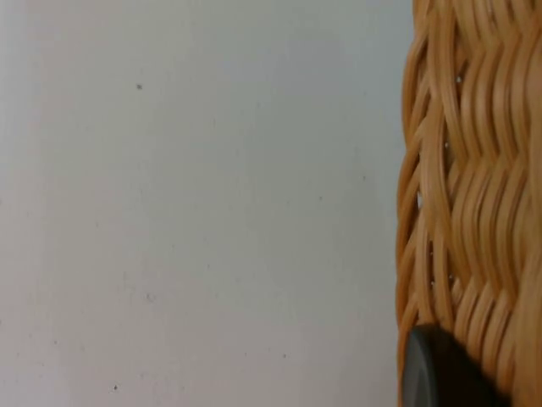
<question>Along the viewing direction, how far away is point 77,138? Reply in plain English.</question>
<answer>I'd estimate 7.7 inches.</answer>
<question>Tell me the distance from the camera to point 246,90. Reply in plain English.</question>
<answer>Estimated at 8.8 inches.</answer>
<question>What distance is the pale desk at 196,204 from the camera at? Reply in plain English.</question>
<answer>Roughly 8.3 inches.</answer>
<question>Point 203,332 or point 406,375: which one is farther away from the camera? Reply in plain English.</question>
<answer>Point 203,332 sits farther back.</answer>
<question>What's the spatial distance between point 406,375 and the pale desk at 196,204? Reply in plain English.</question>
<answer>Around 4.7 inches.</answer>
<question>At what distance from the camera does point 122,210 appear? Reply in plain English.</question>
<answer>Estimated at 7.9 inches.</answer>
